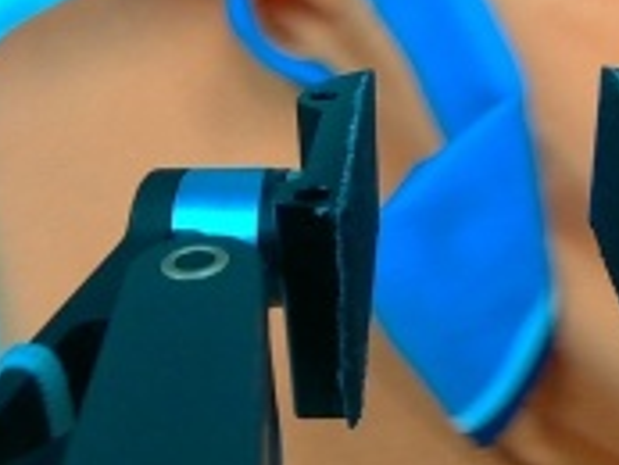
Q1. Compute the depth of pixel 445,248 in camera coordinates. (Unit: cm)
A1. 18.4 cm

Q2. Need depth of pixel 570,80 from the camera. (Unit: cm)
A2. 20.8 cm

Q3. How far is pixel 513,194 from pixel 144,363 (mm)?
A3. 136 mm

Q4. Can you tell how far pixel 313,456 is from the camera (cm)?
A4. 17.3 cm

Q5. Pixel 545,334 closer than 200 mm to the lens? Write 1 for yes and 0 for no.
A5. 1

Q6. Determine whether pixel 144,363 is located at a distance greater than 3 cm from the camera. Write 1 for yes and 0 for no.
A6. 1

